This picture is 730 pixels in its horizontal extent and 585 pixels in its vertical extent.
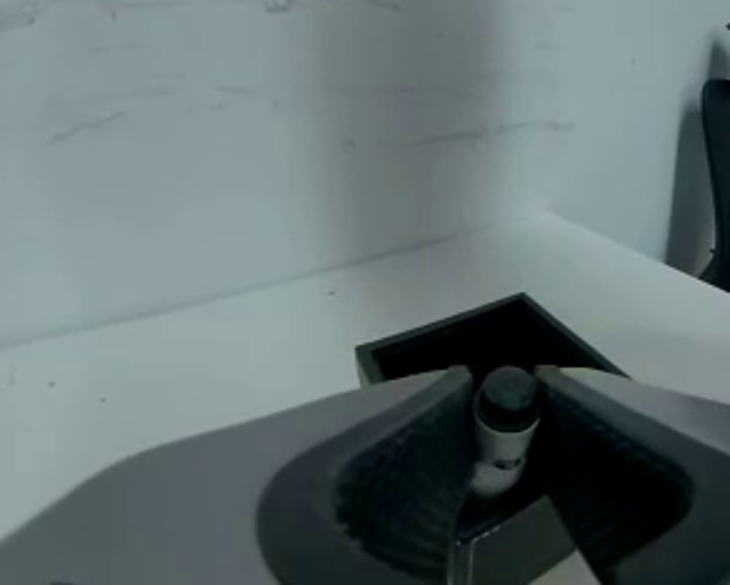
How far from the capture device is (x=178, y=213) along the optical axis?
348 millimetres

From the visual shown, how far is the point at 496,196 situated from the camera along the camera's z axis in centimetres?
46.7

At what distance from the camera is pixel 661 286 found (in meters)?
0.33

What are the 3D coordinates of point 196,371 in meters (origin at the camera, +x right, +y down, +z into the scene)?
(-0.137, 0.066, 0.323)

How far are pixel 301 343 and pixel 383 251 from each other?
158 millimetres

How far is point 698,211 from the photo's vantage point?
77.7cm

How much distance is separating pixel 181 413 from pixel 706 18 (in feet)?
3.58

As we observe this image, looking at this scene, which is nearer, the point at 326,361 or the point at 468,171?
the point at 326,361

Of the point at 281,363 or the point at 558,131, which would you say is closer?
the point at 281,363

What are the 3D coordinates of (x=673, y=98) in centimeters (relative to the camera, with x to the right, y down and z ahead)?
(61.1, -37.4, 51.6)

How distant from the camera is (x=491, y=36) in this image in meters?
0.35

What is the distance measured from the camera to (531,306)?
17.2 cm

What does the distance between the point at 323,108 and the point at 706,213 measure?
1148 millimetres

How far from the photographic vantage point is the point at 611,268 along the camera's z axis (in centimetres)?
37.4

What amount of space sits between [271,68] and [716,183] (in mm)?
855

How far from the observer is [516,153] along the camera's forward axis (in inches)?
17.57

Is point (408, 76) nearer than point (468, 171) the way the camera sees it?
Yes
